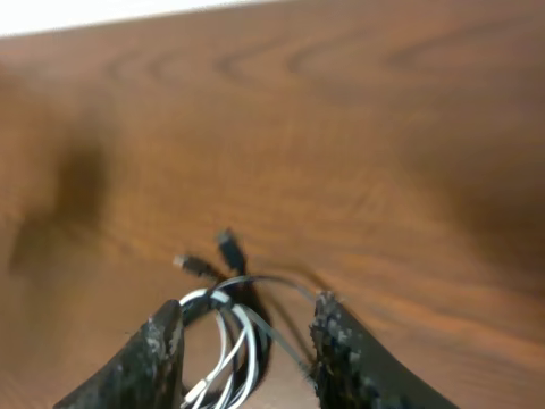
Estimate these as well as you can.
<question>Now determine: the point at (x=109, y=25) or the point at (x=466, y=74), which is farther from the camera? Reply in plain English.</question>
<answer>Of the two, the point at (x=109, y=25) and the point at (x=466, y=74), the farther is the point at (x=109, y=25).</answer>
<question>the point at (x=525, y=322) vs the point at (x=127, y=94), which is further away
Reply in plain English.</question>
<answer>Comparing the point at (x=127, y=94) and the point at (x=525, y=322), the more distant object is the point at (x=127, y=94).</answer>
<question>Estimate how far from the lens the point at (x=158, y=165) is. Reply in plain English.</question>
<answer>The range from the camera to the point at (x=158, y=165) is 41.6 centimetres.</answer>
